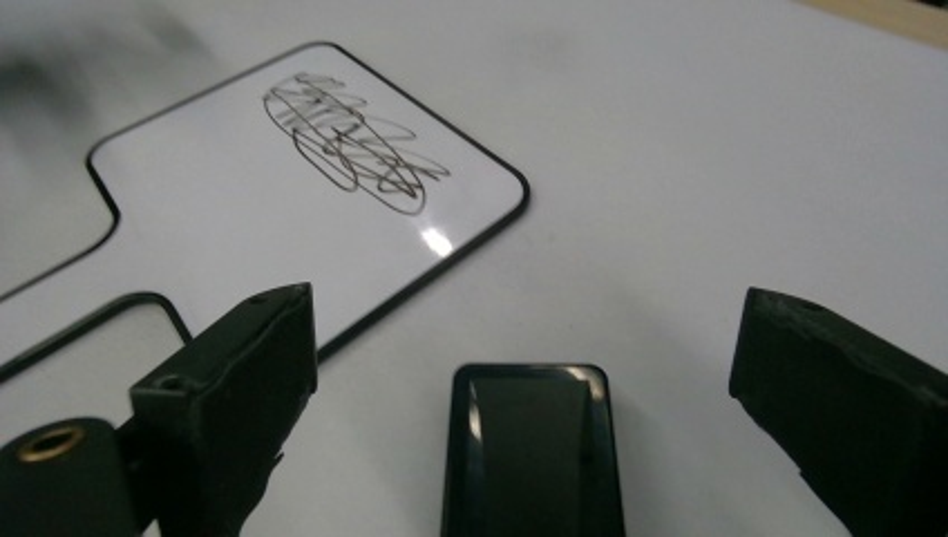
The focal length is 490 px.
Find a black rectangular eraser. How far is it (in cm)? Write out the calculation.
Pixel: (531, 448)
Edges: (448, 450), (613, 450)
Apparent size = 613 - 448 = 165 px
Real size ≈ 4.6 cm
Distance from the camera = focal length * real size / apparent size = 490 * 4.6 / 165 = 13.7 cm
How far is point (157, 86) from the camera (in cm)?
30.9
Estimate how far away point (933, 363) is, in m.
0.17
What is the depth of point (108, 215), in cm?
24.2
